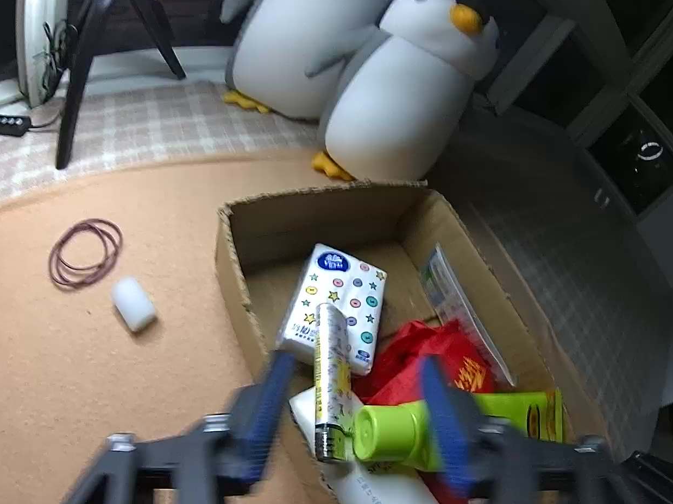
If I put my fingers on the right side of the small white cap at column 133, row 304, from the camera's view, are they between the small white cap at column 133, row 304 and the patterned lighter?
yes
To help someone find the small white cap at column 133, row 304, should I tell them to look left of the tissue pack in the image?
yes
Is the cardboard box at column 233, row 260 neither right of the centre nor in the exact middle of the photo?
yes
